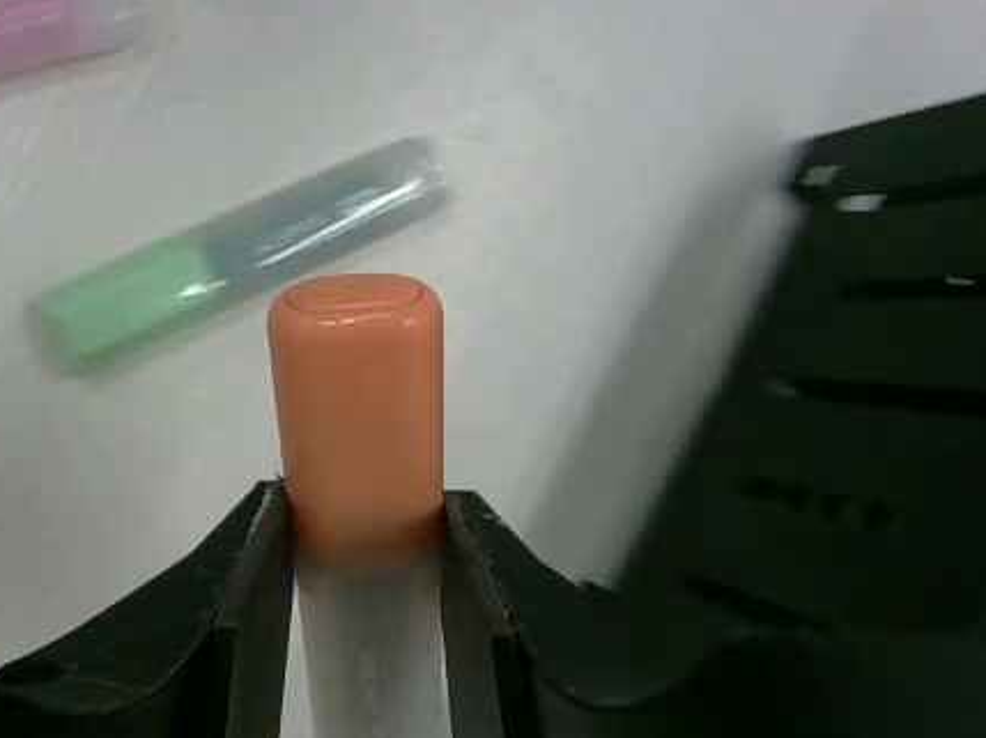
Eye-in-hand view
**Question:** Suppose the green marker near (272, 240) gets bumped leftward in the photo. Does that move it toward the centre?
**Answer:** No.

**Question:** Which side of centre, right or left, is the only one the green marker near (272, 240) is present in?
**Answer:** Left.

